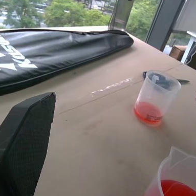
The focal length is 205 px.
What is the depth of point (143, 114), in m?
0.407
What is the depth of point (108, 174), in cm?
27.9
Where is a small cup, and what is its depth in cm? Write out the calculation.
Position in the image: (155, 98)
Endpoints: (147, 123), (165, 73)
Size in the image = √((165 - 147)² + (123 - 73)²) = 53 px
True size ≈ 10.7 cm
Depth = focal length × true size / size in the image = 205 × 10.7 / 53 = 41.4 cm
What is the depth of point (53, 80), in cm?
42.1
